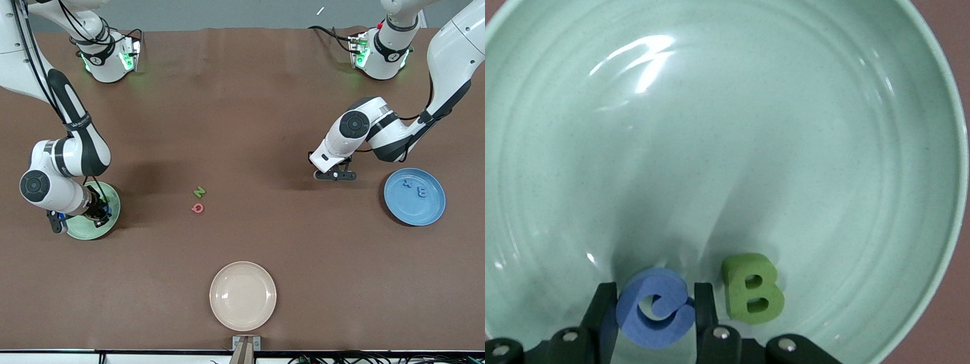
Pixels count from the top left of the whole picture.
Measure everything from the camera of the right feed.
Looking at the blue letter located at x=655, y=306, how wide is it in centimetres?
3.0 centimetres
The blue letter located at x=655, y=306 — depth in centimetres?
15.0 centimetres
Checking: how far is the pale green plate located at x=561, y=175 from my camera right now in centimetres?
15.5 centimetres
